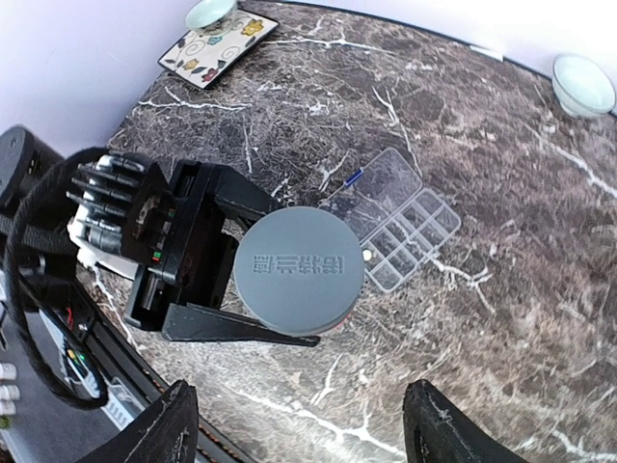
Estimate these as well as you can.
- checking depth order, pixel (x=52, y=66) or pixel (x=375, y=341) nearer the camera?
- Pixel (x=375, y=341)
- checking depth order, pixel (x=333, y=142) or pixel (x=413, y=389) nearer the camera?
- Pixel (x=413, y=389)
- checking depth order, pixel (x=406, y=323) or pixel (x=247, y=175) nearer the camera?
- Pixel (x=406, y=323)
